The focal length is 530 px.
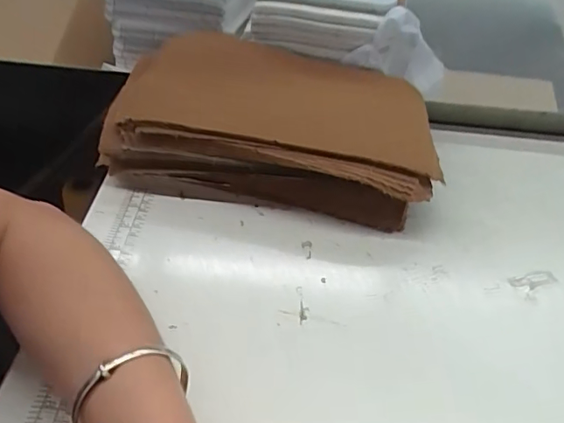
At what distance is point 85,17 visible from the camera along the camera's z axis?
0.649m

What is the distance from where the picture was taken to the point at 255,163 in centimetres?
42.9

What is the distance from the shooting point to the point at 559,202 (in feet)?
1.644

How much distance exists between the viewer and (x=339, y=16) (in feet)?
1.774

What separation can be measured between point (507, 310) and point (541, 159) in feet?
0.765

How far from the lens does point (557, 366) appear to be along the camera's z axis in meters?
0.389

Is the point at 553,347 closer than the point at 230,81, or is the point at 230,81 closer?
the point at 553,347

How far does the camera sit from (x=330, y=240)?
418 mm

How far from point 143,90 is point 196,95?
0.058 m

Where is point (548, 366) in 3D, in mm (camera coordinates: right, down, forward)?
(195, 113, 390)

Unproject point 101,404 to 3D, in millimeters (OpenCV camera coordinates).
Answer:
(-75, 80, 222)

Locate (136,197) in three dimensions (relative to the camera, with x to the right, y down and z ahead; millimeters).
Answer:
(-119, -11, 438)

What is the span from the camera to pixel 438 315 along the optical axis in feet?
1.305

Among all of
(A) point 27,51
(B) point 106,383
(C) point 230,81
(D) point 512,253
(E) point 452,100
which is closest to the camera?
(B) point 106,383

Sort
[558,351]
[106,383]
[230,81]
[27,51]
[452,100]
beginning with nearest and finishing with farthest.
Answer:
[106,383] → [558,351] → [230,81] → [452,100] → [27,51]

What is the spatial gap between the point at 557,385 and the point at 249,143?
289 millimetres

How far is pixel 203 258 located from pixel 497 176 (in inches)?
12.04

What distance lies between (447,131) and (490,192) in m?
0.112

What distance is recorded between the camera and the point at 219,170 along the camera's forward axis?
0.435 m

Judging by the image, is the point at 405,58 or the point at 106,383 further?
the point at 405,58

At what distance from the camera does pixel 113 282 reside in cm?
26.8

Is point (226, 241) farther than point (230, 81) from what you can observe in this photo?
No

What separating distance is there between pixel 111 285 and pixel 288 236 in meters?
0.178
